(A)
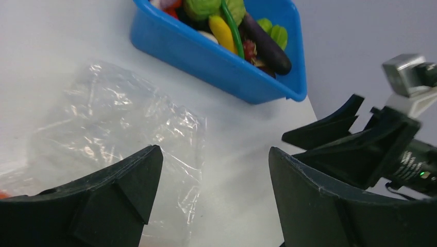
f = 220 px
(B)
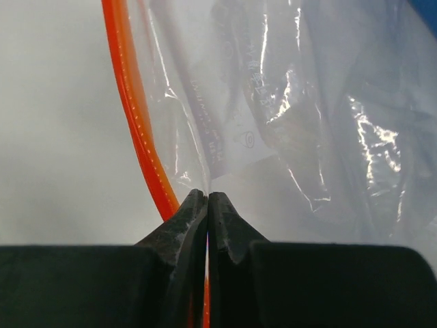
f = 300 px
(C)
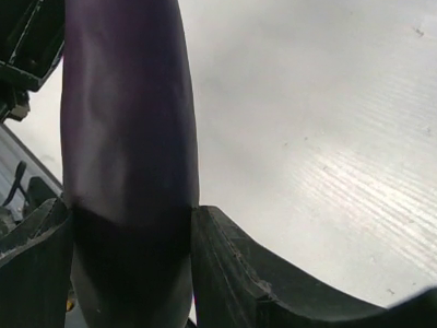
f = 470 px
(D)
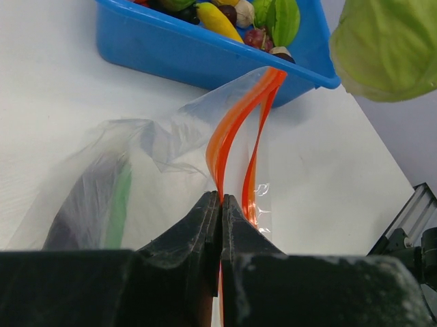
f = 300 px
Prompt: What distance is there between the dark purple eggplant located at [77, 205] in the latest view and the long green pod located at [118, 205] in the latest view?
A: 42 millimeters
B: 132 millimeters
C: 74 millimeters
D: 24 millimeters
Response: A

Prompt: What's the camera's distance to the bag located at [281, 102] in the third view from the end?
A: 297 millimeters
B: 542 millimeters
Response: A

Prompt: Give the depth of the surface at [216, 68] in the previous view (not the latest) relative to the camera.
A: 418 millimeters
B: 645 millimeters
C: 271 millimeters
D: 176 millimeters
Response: A

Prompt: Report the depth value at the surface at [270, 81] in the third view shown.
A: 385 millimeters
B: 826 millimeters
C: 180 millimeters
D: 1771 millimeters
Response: A

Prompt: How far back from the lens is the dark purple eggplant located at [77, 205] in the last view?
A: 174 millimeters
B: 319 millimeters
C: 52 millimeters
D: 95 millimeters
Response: B

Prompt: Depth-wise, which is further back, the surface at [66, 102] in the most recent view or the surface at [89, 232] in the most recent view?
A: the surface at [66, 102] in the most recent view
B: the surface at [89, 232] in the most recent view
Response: A

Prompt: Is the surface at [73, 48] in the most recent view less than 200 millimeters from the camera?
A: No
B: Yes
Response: A

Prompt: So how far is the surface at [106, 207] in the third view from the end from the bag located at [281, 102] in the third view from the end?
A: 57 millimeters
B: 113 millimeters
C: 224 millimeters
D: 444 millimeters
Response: C

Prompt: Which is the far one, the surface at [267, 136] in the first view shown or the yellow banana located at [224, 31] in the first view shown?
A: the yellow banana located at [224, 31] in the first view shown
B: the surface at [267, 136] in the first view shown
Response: B

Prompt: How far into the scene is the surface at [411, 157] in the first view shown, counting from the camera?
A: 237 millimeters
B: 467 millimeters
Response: A

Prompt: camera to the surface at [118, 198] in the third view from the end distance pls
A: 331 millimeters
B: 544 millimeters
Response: A

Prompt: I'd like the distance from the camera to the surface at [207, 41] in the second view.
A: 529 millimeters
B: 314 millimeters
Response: B

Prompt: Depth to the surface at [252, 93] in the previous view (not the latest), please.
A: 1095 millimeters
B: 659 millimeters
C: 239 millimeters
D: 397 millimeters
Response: D

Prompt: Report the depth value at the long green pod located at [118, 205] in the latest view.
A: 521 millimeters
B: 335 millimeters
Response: B

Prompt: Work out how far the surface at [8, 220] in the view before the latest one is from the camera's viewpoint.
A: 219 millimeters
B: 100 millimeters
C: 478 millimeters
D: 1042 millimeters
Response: C

